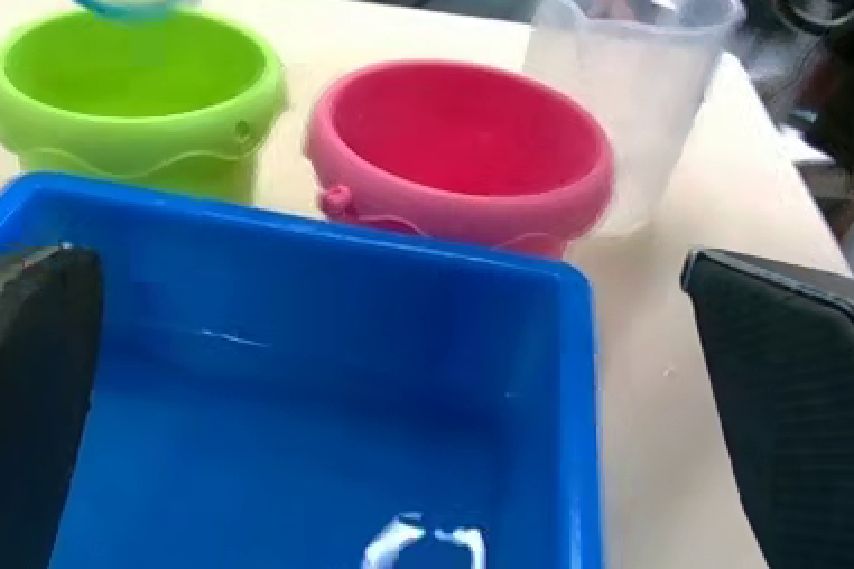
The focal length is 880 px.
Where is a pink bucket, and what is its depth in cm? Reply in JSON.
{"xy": [422, 148], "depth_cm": 38.9}
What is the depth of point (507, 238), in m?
0.30
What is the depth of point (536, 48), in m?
0.41
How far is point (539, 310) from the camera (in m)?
0.29
